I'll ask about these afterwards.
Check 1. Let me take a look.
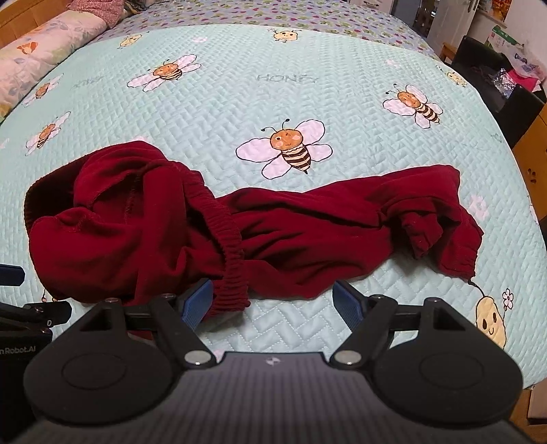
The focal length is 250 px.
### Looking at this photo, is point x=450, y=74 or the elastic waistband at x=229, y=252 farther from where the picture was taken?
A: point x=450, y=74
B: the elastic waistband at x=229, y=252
A

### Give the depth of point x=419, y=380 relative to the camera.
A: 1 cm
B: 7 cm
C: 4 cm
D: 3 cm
C

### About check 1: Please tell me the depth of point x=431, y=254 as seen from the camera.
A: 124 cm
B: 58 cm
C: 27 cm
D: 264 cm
C

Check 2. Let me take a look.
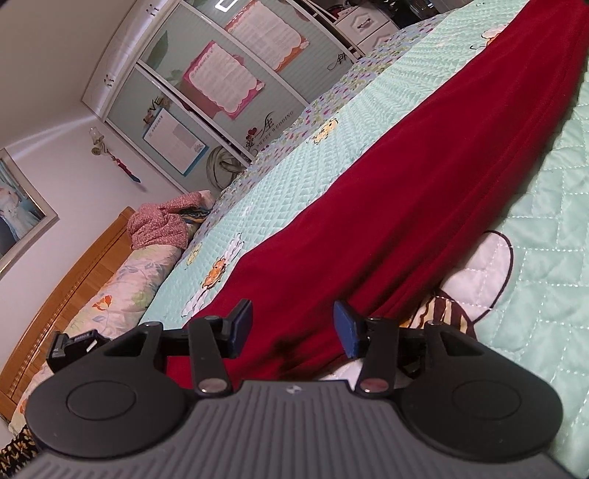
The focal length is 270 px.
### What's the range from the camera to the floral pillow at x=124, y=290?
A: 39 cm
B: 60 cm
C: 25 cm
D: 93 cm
D

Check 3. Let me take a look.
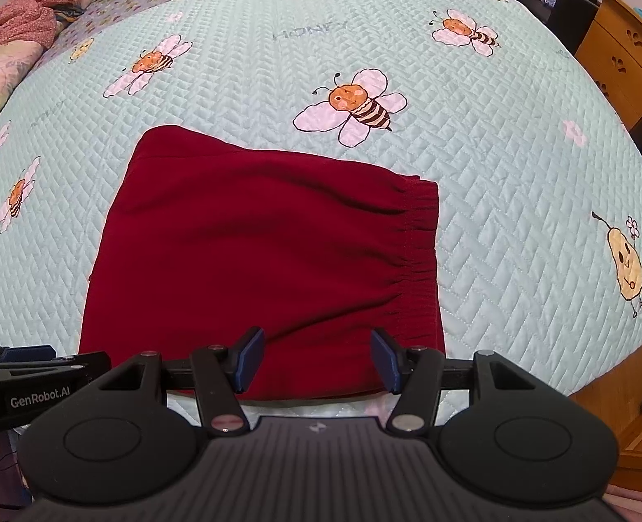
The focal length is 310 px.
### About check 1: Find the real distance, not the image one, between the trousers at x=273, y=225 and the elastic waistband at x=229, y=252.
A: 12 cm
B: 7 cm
B

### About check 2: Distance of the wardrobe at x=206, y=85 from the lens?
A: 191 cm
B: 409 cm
A

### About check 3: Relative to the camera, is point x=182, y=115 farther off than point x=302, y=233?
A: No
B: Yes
B

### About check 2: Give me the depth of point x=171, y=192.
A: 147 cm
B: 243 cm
B

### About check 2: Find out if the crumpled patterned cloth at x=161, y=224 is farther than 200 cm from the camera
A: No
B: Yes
A

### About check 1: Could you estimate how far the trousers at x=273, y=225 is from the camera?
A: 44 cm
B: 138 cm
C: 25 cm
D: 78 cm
C

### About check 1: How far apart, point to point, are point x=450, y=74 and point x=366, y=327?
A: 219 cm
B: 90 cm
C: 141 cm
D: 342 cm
B

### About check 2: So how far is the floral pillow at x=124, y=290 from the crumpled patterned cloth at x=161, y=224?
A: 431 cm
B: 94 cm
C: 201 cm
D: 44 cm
D

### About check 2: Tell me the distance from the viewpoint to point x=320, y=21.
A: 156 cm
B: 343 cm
A

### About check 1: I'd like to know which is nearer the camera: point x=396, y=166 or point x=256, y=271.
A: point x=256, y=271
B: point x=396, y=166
A

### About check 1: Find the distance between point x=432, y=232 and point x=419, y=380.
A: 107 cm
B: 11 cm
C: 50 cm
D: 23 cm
D

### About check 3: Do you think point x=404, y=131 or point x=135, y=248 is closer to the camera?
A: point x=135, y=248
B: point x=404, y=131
A

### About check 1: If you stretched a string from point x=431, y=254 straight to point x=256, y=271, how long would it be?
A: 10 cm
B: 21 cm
B

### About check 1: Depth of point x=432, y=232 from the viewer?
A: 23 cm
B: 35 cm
A

